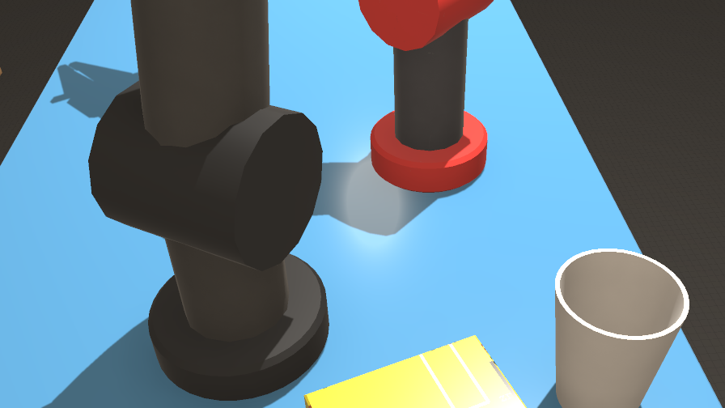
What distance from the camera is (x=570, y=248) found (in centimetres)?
65.5

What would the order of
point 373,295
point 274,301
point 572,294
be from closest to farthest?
point 572,294 → point 274,301 → point 373,295

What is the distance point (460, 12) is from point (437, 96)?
85 mm

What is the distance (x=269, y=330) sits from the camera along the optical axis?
547 mm

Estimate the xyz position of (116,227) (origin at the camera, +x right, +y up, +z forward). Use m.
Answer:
(-0.230, -0.022, 0.705)

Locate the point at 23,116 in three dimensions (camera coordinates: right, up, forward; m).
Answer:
(-1.220, 0.316, 2.704)

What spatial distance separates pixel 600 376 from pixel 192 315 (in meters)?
0.28

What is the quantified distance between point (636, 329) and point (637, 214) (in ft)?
5.61

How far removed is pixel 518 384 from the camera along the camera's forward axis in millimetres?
543

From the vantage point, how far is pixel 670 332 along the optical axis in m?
0.44

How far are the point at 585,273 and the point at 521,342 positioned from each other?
0.10m

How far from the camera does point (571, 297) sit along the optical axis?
0.51 metres

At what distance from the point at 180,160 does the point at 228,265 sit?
87 millimetres

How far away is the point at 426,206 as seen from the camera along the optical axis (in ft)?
2.33

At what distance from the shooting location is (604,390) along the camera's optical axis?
0.48 meters

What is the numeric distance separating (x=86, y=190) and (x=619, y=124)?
208.7 cm

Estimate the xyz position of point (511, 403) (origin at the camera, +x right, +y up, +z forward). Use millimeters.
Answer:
(54, -72, 270)

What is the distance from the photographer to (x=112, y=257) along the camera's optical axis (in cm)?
67.2

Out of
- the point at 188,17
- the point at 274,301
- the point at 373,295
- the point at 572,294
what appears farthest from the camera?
the point at 373,295

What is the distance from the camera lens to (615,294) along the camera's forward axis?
51.5 centimetres

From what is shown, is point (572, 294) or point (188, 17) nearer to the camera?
point (188, 17)

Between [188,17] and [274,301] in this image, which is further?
[274,301]
